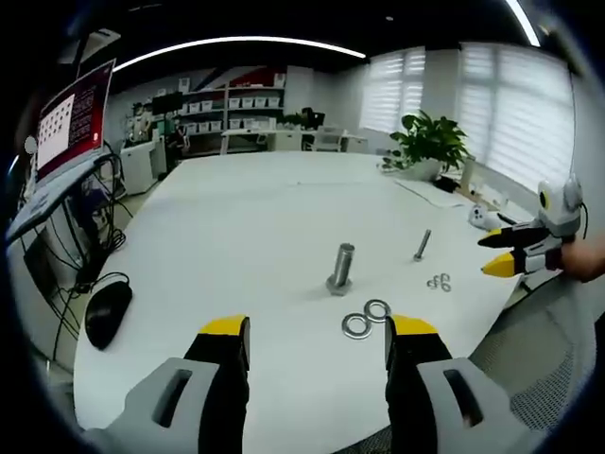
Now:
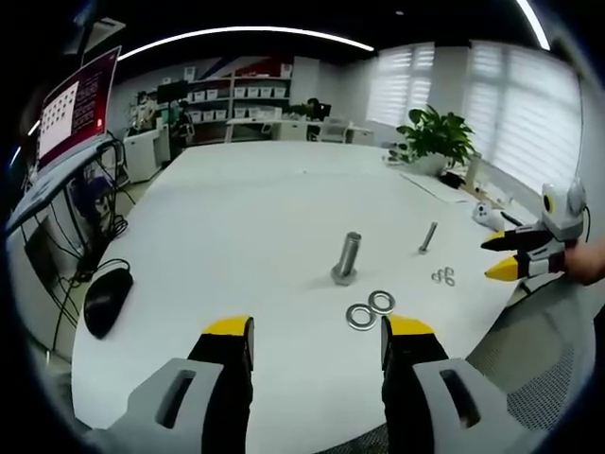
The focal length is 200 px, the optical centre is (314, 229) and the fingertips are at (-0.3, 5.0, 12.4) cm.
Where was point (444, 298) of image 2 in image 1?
[441, 303]
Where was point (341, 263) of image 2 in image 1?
[336, 274]
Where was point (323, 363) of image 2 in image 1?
[321, 371]
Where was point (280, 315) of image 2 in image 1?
[277, 325]
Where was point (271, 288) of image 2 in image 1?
[268, 298]
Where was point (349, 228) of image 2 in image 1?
[342, 240]
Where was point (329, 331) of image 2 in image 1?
[326, 340]
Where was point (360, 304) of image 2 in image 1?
[356, 314]
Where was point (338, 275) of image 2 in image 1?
[334, 286]
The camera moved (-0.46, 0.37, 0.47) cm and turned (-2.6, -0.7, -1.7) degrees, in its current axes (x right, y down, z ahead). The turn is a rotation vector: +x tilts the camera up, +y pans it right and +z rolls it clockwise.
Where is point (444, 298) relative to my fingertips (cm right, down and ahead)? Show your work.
In image 1: (441, 303)
Lens distortion: too large to triangulate
Depth by eye ~ 23.5 cm
Right of the camera ~ 19.1 cm
Down from the camera ~ 10.0 cm
From the fingertips = (right, down, depth) - fingertips = (19.1, 10.0, 23.5) - (-0.3, 5.0, 12.4) = (19.4, 5.0, 11.1) cm
Is that point where the fingertips would close? no
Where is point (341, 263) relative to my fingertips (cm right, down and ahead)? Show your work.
In image 1: (336, 274)
Lens distortion: small
With the camera's turn undone = (336, 274) rotated by (2.6, 0.7, 1.7) degrees = (337, 265)
Shift in x = 337 - 341 = -4 px, too small to triangulate
Depth by eye ~ 24.0 cm
Right of the camera ~ 3.4 cm
Down from the camera ~ 4.1 cm
From the fingertips = (right, down, depth) - fingertips = (3.4, 4.1, 24.0) - (-0.3, 5.0, 12.4) = (3.7, -0.9, 11.6) cm
Is that point where the fingertips would close? no
